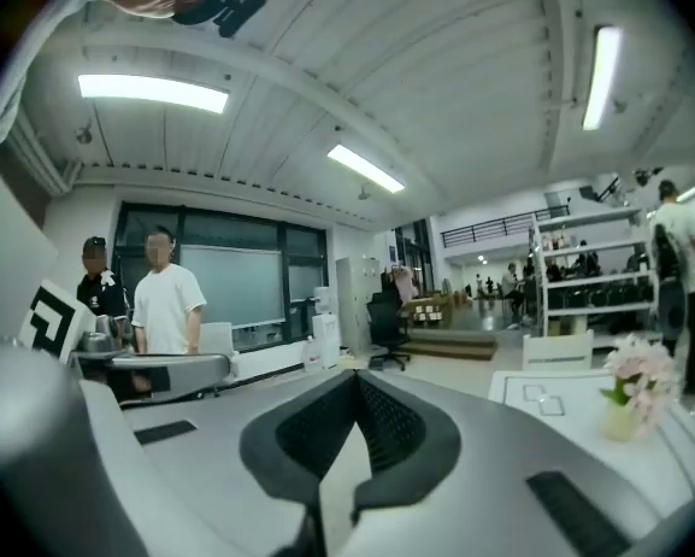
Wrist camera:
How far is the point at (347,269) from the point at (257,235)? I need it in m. Approximately 1.72 m
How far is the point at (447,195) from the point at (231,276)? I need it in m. Approximately 4.07 m
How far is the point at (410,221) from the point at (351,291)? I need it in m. Approximately 1.99 m
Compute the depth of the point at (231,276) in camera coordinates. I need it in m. Approximately 2.60 m
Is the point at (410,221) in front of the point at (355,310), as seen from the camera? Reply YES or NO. NO
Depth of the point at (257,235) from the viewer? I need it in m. Approximately 3.00 m
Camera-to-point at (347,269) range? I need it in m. Approximately 3.30 m
